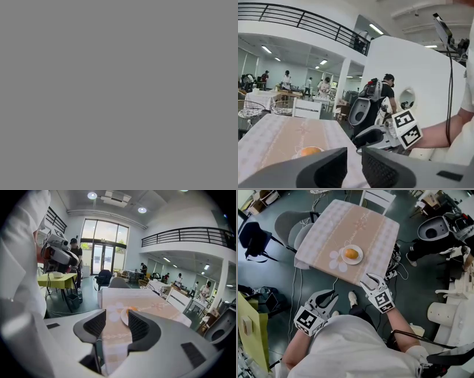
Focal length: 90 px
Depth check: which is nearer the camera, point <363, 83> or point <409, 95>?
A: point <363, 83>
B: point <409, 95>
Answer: B
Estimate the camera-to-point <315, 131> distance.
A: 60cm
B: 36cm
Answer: A
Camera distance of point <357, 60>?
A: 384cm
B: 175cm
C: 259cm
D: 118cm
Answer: A
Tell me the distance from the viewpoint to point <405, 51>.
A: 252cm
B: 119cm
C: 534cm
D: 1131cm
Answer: A
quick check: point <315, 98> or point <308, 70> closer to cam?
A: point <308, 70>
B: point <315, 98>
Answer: B
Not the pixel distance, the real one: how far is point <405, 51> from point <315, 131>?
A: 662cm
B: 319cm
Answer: B
